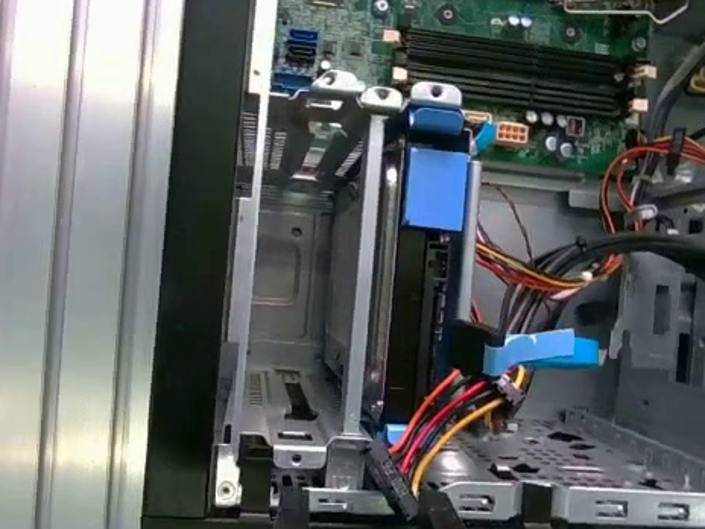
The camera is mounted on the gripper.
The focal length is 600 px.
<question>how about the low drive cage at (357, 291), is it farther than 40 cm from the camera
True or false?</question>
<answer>false</answer>
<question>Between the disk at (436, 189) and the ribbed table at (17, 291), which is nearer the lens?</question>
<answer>the disk</answer>
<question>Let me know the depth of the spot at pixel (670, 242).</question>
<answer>29.7 cm</answer>
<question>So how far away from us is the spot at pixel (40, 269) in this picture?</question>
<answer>33.1 cm</answer>
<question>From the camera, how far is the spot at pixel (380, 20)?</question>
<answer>34.7 cm</answer>
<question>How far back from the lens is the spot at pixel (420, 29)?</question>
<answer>34.6 cm</answer>
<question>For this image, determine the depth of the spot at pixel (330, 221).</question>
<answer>35.4 cm</answer>
